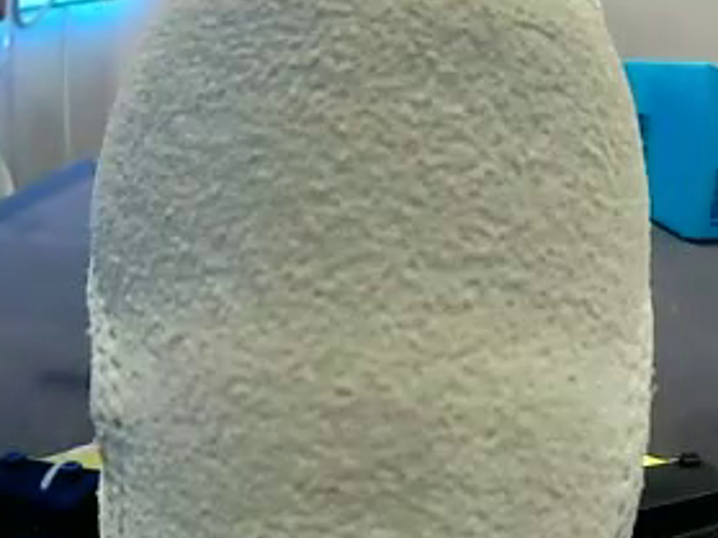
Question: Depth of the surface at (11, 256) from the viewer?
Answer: around 1.1 ft

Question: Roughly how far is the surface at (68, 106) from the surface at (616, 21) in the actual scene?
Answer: around 6.7 ft

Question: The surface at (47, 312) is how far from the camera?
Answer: around 0.8 ft

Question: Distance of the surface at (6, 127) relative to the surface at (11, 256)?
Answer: around 6.4 ft

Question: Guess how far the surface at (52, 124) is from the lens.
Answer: around 5.9 ft

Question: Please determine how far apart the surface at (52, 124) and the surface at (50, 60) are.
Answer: around 0.8 ft

